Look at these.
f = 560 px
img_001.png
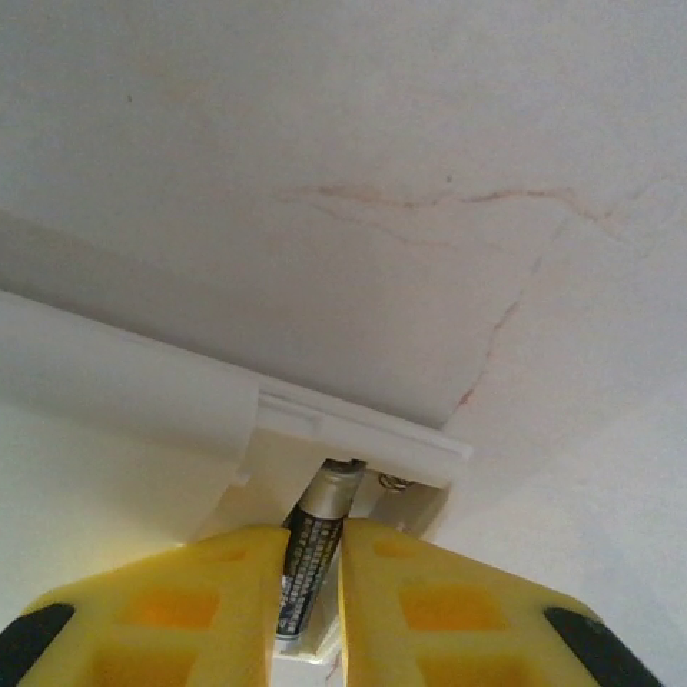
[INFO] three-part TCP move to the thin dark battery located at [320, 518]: 0 cm right, 1 cm up and 0 cm back.
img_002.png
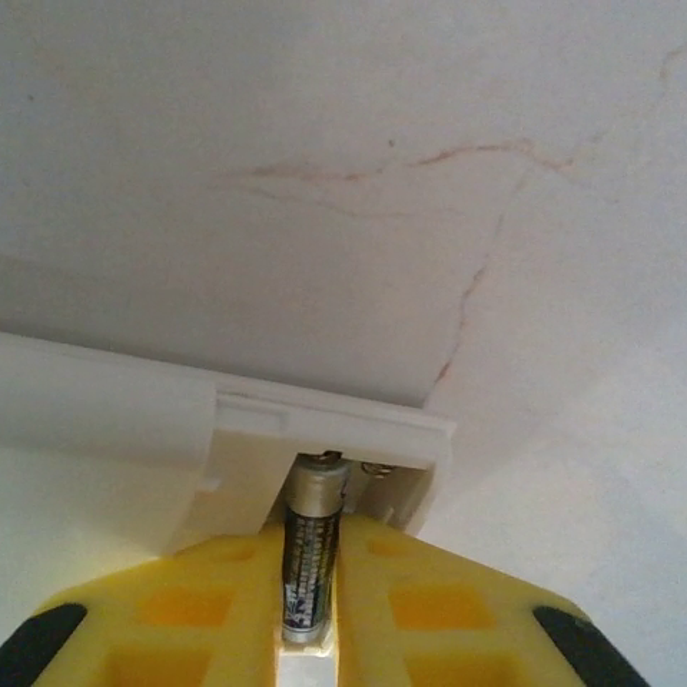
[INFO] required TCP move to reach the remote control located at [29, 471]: 3 cm left, 3 cm up and 2 cm back.
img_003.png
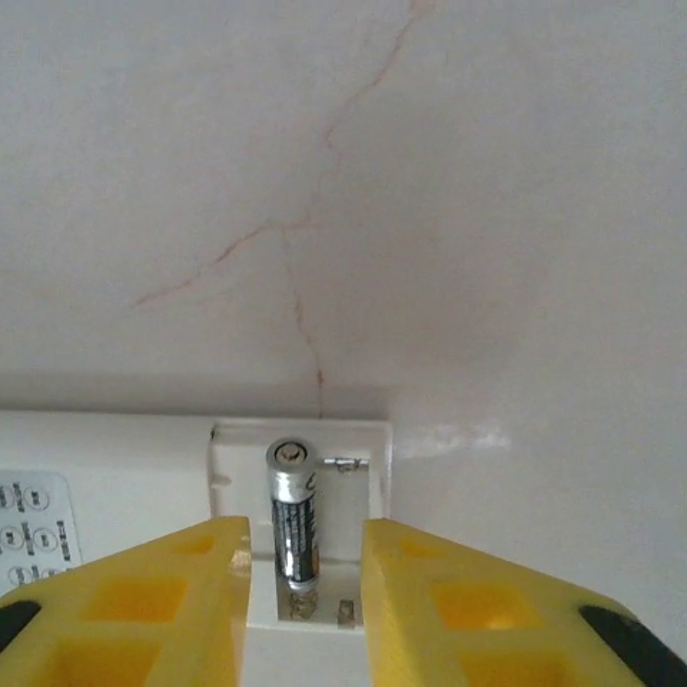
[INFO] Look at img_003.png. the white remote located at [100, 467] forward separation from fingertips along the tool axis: 3 cm.
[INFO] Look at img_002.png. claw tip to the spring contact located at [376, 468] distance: 2 cm.
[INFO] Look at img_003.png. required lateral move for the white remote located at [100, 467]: Left.
